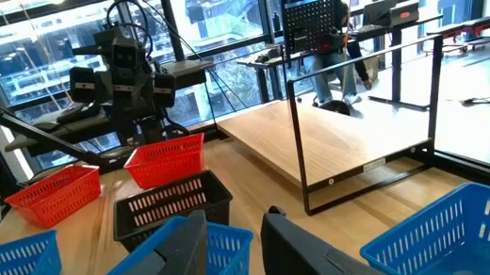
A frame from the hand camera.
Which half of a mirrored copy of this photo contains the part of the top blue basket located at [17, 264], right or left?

Right

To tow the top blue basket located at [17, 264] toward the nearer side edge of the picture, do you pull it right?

No

